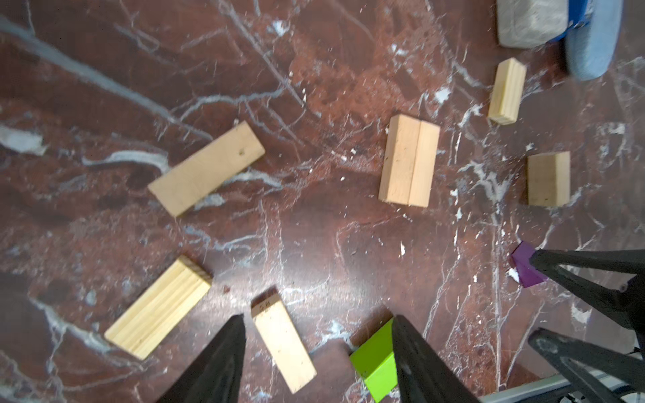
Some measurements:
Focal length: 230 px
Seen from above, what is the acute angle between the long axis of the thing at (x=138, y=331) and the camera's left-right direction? 43°.
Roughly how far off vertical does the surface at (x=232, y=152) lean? 89°.
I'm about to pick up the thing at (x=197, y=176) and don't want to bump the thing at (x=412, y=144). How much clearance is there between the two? 10.8 cm.
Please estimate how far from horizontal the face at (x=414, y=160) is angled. 1°.
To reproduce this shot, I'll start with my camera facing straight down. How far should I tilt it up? 21°.
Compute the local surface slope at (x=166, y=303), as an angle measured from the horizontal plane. 2°.
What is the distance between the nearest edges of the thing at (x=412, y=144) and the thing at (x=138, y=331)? 15.3 cm.
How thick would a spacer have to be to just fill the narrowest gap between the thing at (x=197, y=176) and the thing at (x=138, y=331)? 2.8 cm.
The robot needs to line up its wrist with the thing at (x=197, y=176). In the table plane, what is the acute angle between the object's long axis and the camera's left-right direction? 35°.
